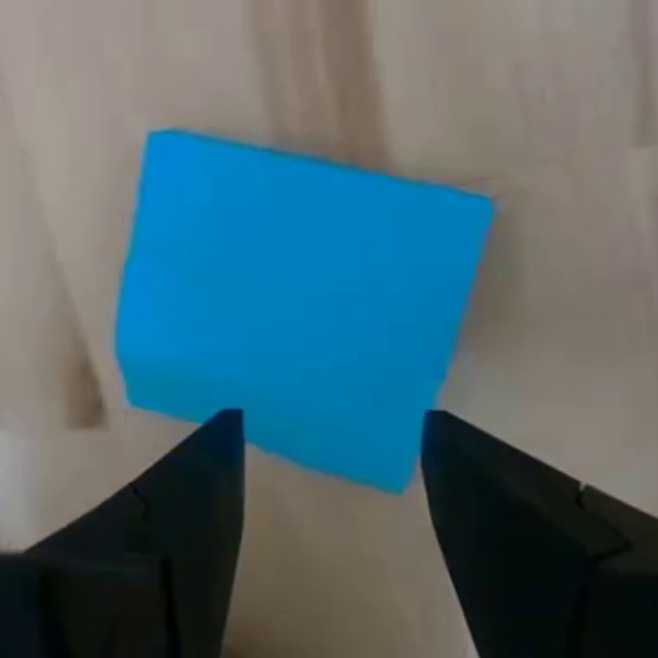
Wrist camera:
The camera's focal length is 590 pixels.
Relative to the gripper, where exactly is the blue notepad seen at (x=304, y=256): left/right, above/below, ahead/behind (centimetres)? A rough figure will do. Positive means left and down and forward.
0, -3, 3
